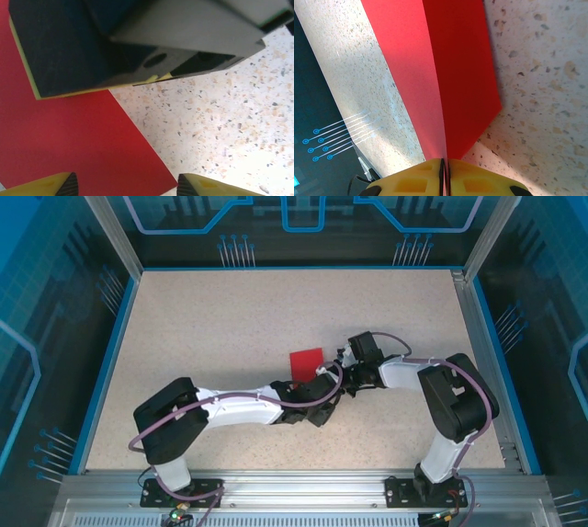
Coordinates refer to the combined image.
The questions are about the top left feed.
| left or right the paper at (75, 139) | left |
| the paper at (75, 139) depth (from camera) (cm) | 13 |
